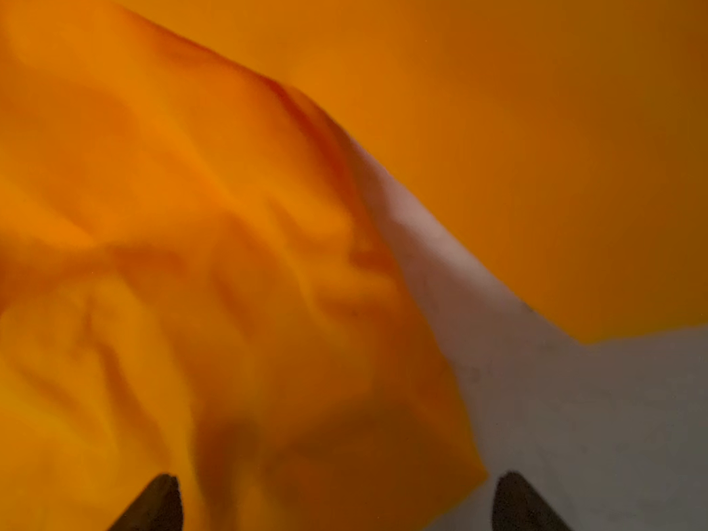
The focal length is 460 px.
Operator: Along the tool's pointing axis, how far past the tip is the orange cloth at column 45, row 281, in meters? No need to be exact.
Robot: 0.03
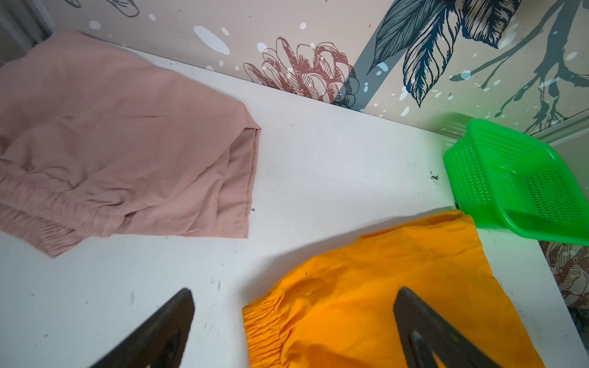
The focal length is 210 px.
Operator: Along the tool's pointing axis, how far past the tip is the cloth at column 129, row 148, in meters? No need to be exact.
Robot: 0.20
